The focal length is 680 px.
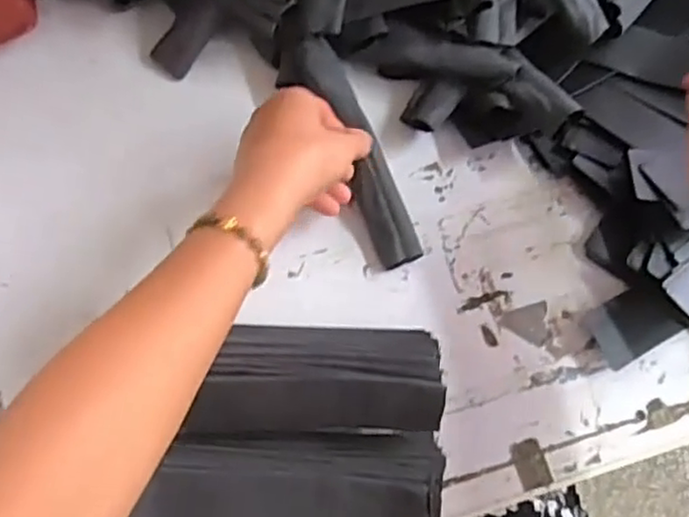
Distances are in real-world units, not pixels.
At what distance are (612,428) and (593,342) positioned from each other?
63mm

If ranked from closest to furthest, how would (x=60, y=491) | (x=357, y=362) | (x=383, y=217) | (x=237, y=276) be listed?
(x=60, y=491) → (x=237, y=276) → (x=357, y=362) → (x=383, y=217)

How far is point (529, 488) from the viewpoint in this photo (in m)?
0.469

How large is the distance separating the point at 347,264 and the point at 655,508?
99.0 centimetres

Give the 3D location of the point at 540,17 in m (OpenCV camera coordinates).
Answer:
(0.161, -0.197, 0.554)

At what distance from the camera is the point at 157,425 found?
0.325m

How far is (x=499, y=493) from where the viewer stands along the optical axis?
0.468 m

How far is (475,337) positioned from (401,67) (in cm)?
22.1

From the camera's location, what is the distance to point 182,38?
1.777ft

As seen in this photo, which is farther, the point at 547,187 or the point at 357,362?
the point at 547,187

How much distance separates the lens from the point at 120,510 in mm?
306

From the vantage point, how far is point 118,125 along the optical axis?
539 mm

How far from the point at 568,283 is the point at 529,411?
3.98 inches

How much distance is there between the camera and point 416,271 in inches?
20.11

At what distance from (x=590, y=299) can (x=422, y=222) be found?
0.138m

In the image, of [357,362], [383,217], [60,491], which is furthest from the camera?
[383,217]

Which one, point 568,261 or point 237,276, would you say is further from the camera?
point 568,261

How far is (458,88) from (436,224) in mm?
108

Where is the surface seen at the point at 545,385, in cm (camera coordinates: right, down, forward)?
(14.6, 9.2, 49.0)

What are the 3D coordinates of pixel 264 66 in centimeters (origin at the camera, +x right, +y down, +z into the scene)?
(-6.6, -15.9, 56.0)

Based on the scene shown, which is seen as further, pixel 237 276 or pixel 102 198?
pixel 102 198

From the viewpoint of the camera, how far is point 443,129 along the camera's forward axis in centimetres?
54.2

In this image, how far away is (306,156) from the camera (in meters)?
0.405
